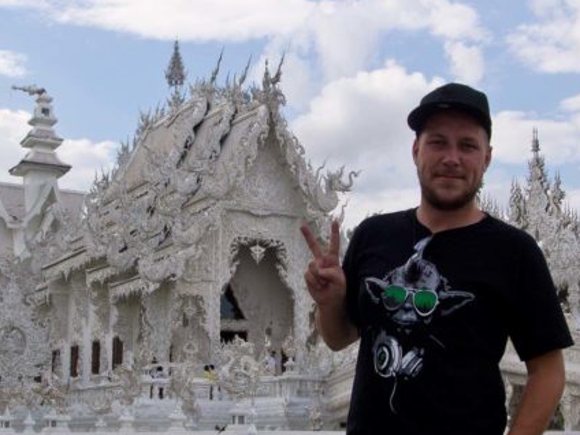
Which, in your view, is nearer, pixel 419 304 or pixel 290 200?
pixel 419 304

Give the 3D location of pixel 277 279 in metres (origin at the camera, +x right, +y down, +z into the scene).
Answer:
(-0.34, 1.65, 31.06)

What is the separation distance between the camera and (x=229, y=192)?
90.7ft

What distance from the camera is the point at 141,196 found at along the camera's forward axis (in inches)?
1131

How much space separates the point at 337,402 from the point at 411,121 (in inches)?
772

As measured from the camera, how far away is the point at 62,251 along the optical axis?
32.8 metres

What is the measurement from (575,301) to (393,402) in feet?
82.6

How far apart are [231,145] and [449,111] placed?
1004 inches

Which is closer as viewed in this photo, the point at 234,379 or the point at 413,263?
the point at 413,263

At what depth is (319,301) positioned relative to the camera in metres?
3.02

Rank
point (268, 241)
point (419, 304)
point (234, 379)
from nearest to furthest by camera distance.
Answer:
point (419, 304) → point (234, 379) → point (268, 241)

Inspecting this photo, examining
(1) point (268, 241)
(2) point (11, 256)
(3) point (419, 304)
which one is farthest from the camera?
(2) point (11, 256)

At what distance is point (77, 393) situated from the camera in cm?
2693

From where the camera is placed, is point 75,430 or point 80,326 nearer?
point 75,430

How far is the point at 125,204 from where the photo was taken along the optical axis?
28283 millimetres

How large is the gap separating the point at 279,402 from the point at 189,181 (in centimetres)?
710

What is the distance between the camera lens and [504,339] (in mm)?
2854

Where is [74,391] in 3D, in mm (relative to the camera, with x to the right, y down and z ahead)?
(-5017, 4062, 27338)

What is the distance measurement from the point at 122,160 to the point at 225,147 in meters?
4.05

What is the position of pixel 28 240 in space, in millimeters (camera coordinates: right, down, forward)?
(-9213, 798, 41468)

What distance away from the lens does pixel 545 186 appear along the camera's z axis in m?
32.7

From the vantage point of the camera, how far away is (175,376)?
68.4ft

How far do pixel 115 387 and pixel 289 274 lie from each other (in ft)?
20.2
